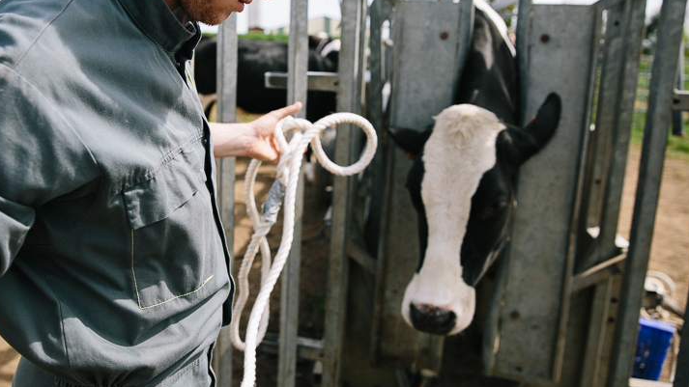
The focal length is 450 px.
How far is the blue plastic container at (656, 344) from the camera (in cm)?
247.0
